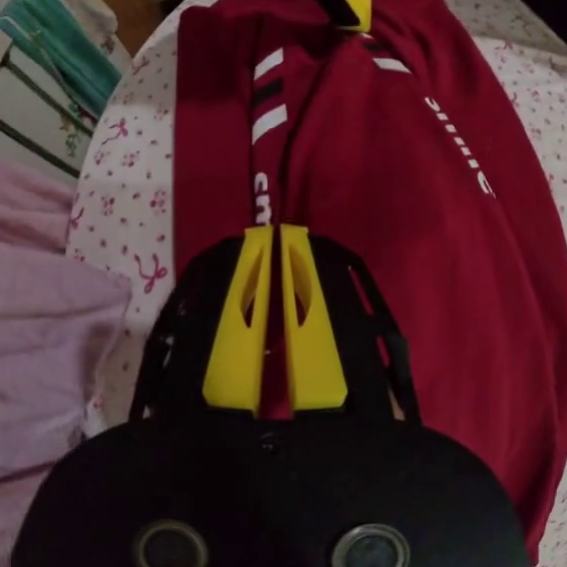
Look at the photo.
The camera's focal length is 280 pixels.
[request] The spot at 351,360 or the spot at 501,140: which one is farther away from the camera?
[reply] spot at 501,140
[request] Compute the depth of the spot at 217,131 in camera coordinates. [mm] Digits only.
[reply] 225
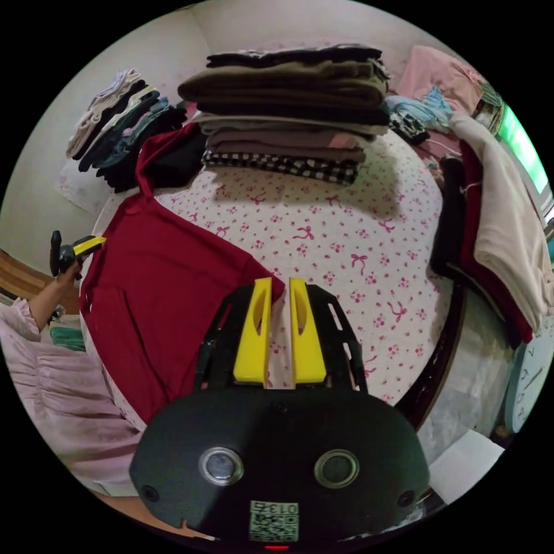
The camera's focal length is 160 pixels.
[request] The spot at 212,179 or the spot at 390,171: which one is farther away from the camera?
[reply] spot at 212,179
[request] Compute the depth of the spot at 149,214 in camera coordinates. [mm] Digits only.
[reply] 361
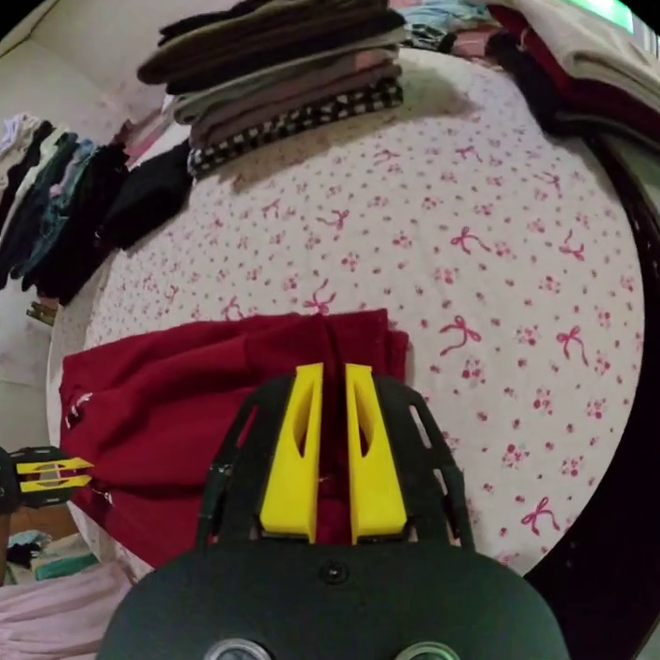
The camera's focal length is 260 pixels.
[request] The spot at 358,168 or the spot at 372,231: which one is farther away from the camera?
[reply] spot at 358,168
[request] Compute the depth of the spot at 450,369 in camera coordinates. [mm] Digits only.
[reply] 198
